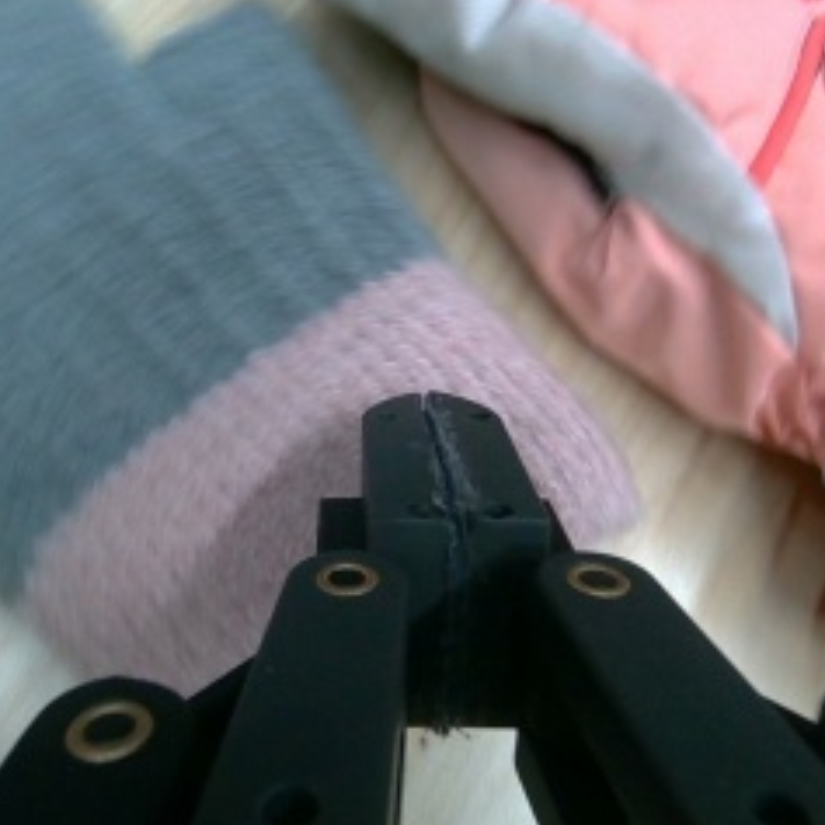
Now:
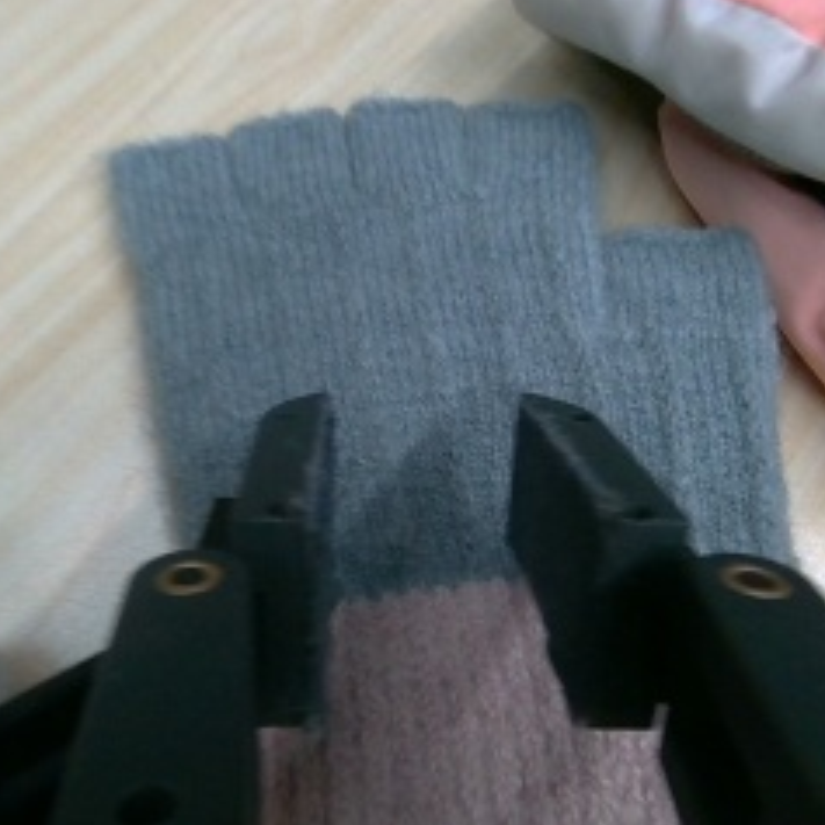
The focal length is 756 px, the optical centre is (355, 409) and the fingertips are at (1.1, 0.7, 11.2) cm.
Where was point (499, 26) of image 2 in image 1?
out of view
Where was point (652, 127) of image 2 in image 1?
[415, 89]
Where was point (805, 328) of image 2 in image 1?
[553, 271]
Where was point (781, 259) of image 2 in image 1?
[522, 202]
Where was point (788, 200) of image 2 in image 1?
[525, 145]
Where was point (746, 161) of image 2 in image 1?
[486, 108]
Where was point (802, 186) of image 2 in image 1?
[535, 129]
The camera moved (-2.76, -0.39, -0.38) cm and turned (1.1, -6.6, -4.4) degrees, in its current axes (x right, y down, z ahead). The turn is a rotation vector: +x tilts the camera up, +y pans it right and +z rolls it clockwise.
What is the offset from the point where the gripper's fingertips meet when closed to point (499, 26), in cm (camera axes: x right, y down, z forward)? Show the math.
Same point in image 1: out of view, so can't triangulate
Estimated depth ≈ 17.4 cm
Right of the camera = (x − centre x) × depth / focal length = (499 − 355) × 17.4 / 756 = 3.3 cm
Down from the camera = (y − centre y) × depth / focal length = (26 − 409) × 17.4 / 756 = -8.8 cm
Offset = (right, down, depth) − fingertips = (3.3, -8.8, 17.4) − (1.1, 0.7, 11.2) = (2.2, -9.5, 6.2) cm
Between the fingers? no
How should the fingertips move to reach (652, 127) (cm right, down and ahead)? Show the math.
Same point in image 1: (415, 89)
Lens distortion: small
With the camera's turn undone = (415, 89) rotated by (-1.1, 6.6, 4.4) degrees = (527, 109)
Disparity in x = 527 − 652 = -125 px
Pixels from centre = 527 − 355 = 172 px
Depth = (focal length × move right − pixels from centre × move ahead) / disparity = (756 × (-2.76) − 172 × (-0.38)) / (-125) = (-2086.56 − (-65.36)) / (-125) = -2021.2 / (-125) = 16.2 cm
Right of the camera = (x − centre x) × depth / focal length = (652 − 355) × 16.2 / 756 = 6.4 cm
Down from the camera = (y − centre y) × depth / focal length = (127 − 409) × 16.2 / 756 = -6.0 cm
Offset = (right, down, depth) − fingertips = (6.4, -6.0, 16.2) − (1.1, 0.7, 11.2) = (5.3, -6.7, 5.0) cm
Between the fingers? no
